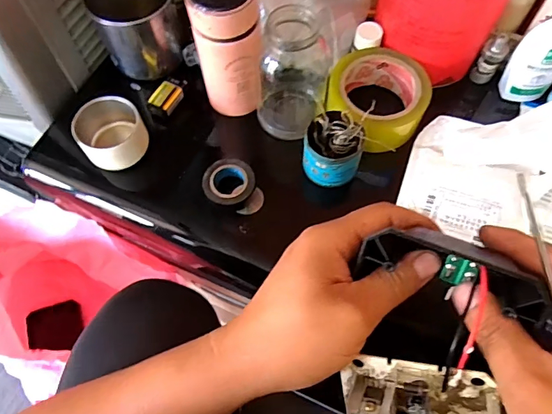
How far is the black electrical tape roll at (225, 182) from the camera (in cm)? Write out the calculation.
Endpoints: (201, 182), (255, 182)
Real size ≈ 5.5 cm
Size in the image = 255 - 201 = 54 px
Focal length ≈ 430 px
Depth = focal length * real size / size in the image = 430 * 5.5 / 54 = 43.8 cm
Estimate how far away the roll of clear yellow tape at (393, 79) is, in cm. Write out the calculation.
Endpoints: (326, 98), (431, 98)
Real size ≈ 11.3 cm
Size in the image = 431 - 326 = 105 px
Depth = focal length * real size / size in the image = 430 * 11.3 / 105 = 46.3 cm
